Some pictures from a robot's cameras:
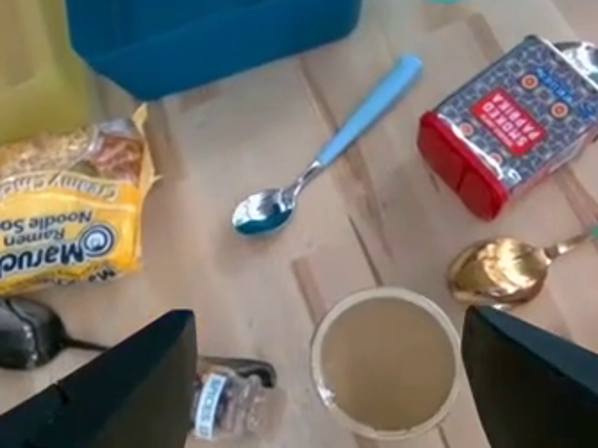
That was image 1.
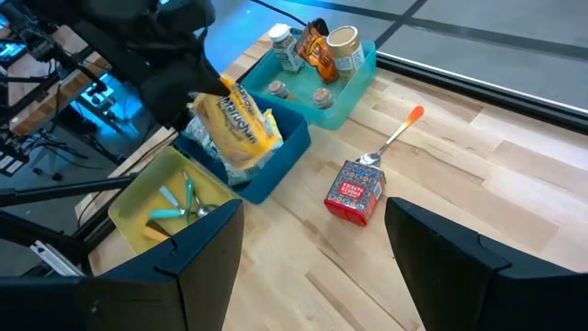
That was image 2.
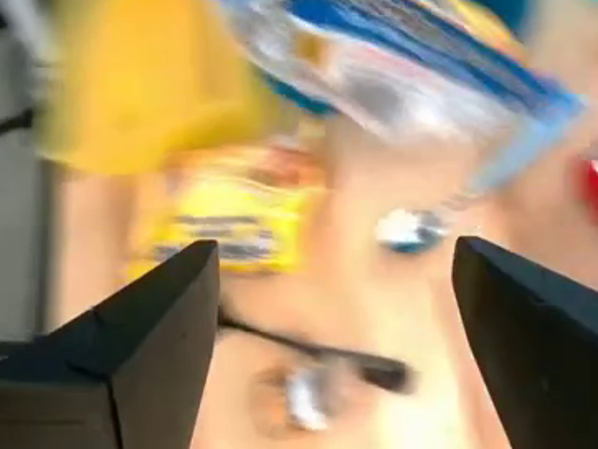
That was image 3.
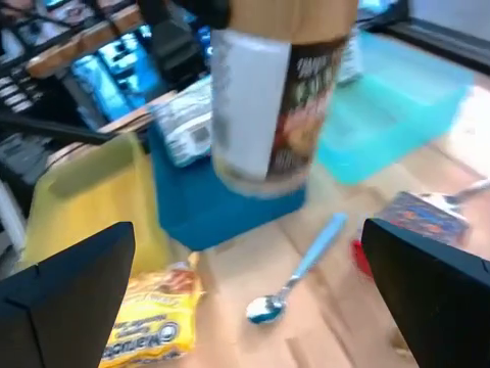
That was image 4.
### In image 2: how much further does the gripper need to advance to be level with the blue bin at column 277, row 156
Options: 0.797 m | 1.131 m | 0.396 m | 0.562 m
0.396 m

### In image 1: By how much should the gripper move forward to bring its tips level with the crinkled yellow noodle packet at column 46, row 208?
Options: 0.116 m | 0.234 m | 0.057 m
0.234 m

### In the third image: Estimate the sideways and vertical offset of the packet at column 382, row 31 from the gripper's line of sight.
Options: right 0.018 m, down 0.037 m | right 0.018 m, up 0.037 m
right 0.018 m, up 0.037 m

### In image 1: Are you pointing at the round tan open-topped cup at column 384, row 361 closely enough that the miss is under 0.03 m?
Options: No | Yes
No

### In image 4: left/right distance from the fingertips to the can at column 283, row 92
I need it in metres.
right 0.012 m

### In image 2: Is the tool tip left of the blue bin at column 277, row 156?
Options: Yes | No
No

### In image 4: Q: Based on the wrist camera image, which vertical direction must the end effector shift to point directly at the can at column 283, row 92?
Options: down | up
up

